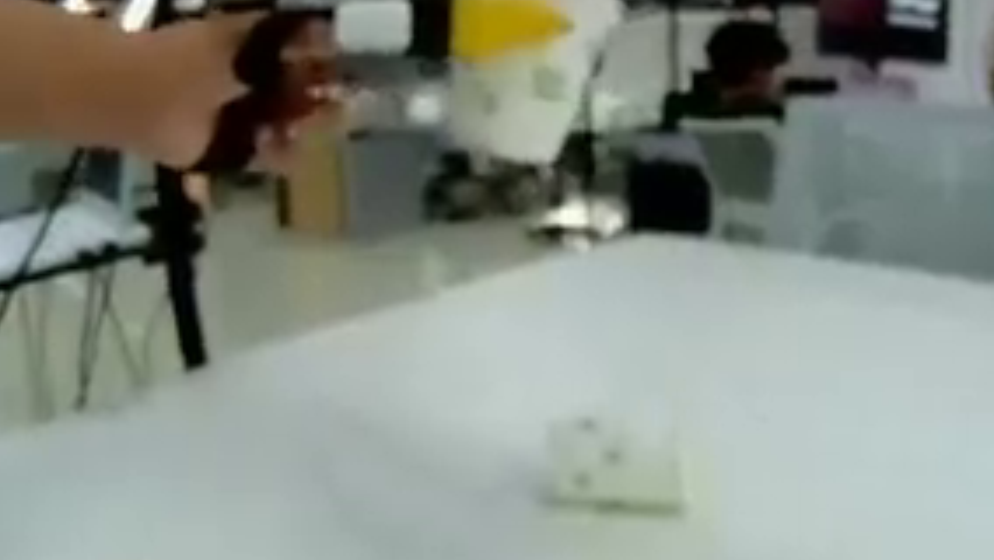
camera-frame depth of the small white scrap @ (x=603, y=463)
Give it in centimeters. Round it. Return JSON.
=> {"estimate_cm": 43}
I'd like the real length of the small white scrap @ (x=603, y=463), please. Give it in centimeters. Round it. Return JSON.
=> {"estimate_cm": 8}
